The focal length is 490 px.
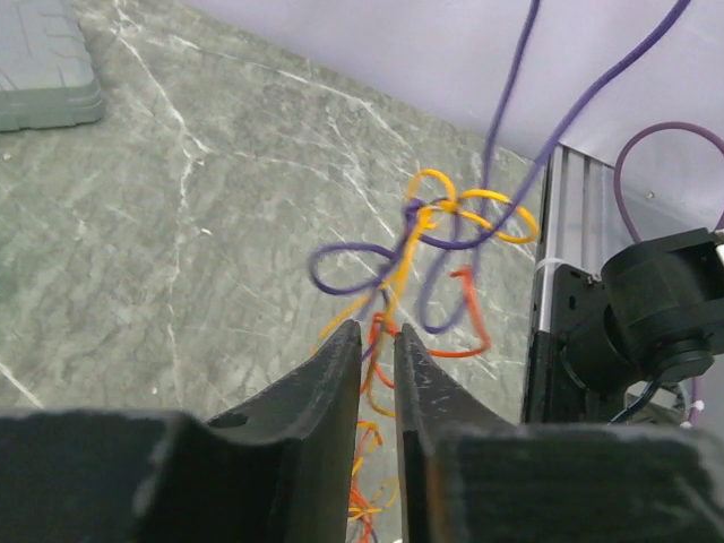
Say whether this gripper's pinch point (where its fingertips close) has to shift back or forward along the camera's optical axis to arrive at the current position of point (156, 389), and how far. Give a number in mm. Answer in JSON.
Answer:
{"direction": "forward", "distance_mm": 169}

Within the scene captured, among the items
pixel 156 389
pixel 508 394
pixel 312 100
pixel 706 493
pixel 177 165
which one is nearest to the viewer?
pixel 706 493

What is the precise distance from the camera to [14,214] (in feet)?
1.18

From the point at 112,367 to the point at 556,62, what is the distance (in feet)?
1.61

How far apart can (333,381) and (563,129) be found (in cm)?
54.4

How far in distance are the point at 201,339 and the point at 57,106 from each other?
215 millimetres

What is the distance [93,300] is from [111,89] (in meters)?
0.21

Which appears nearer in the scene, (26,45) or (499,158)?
(26,45)

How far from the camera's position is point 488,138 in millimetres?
576

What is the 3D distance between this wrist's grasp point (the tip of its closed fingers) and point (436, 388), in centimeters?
5.8

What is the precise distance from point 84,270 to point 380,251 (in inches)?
8.58

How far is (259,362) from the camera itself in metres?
0.34

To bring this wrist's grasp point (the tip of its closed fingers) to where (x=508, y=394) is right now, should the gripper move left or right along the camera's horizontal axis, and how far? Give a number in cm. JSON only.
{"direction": "right", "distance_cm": 11.1}

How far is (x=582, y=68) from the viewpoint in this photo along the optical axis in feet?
1.63

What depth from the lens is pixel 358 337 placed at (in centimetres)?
13.6

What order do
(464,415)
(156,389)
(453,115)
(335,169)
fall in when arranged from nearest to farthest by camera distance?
(464,415)
(156,389)
(335,169)
(453,115)

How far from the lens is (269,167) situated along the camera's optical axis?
1.450 ft

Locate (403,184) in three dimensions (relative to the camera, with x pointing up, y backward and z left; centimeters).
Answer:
(8.4, -47.5, -4.1)

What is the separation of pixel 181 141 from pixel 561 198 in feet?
1.27

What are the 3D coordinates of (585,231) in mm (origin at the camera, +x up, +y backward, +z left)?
(43, -506, -240)

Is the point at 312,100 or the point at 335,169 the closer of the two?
the point at 335,169

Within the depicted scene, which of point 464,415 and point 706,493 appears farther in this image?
point 464,415

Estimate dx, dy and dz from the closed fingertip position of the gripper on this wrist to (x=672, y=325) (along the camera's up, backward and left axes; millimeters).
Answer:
(-14, -130, -182)

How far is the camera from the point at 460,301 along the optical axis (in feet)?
1.36

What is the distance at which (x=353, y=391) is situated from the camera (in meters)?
0.12

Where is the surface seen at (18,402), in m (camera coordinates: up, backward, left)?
(-0.076, -0.296, 0.199)

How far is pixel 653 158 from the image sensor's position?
0.55 meters
